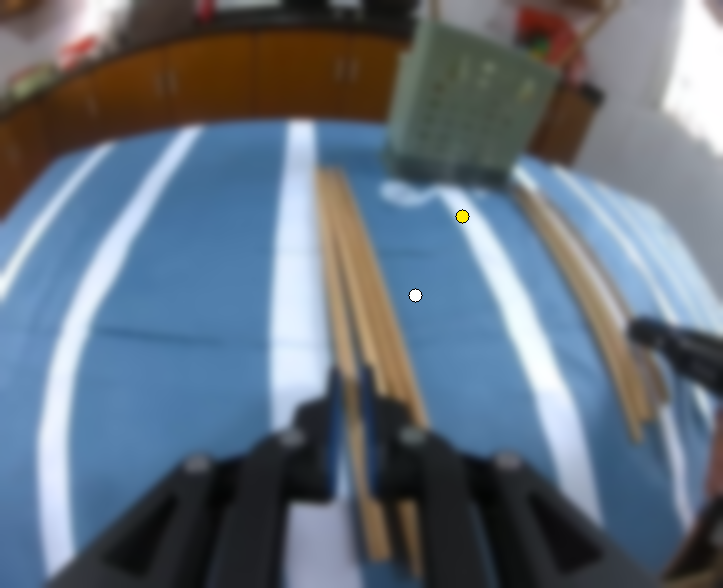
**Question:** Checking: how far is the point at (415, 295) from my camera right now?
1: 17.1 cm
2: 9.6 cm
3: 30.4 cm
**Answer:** 1

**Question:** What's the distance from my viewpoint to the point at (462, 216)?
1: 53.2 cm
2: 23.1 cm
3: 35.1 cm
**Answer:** 2

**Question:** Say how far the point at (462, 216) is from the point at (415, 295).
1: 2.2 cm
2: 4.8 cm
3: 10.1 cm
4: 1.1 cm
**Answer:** 3

